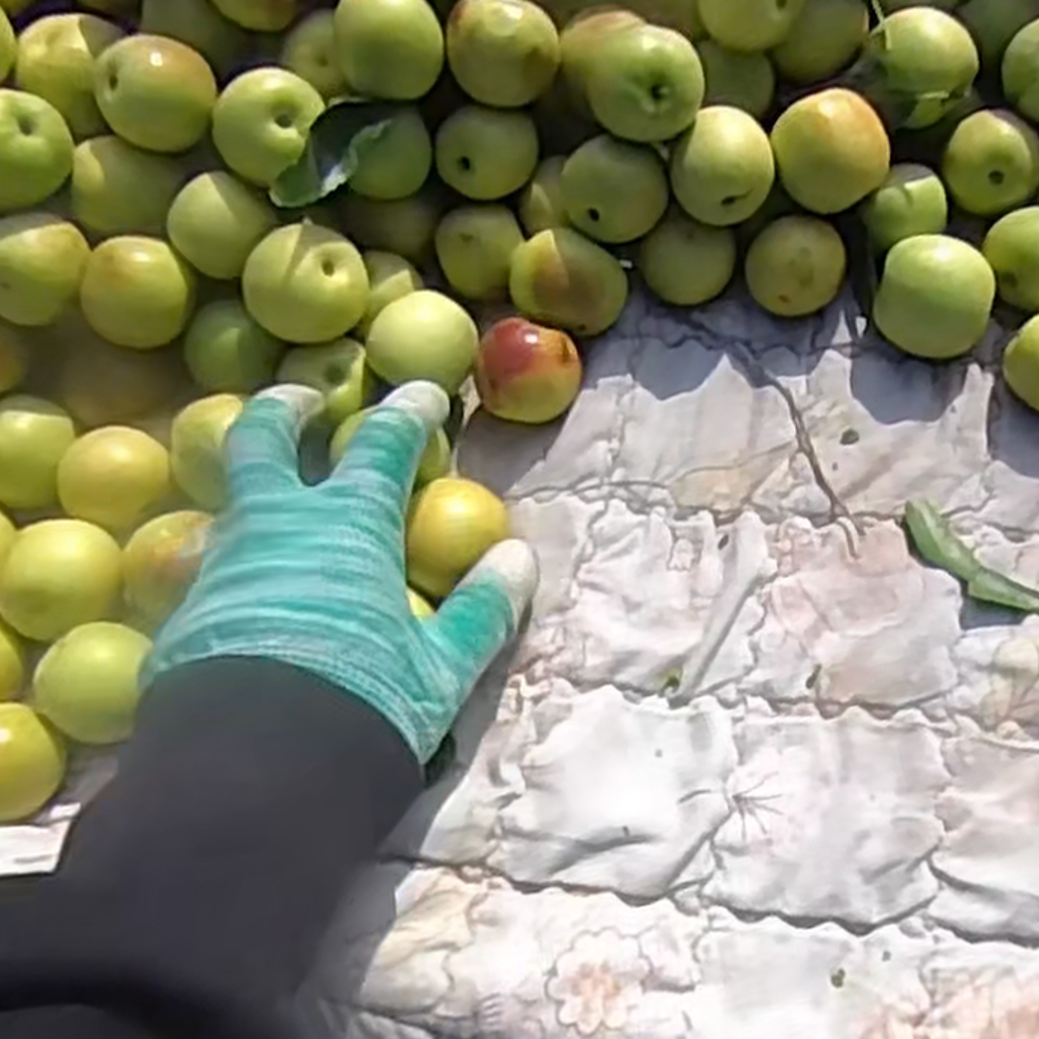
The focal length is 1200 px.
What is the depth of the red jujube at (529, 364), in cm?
41.0
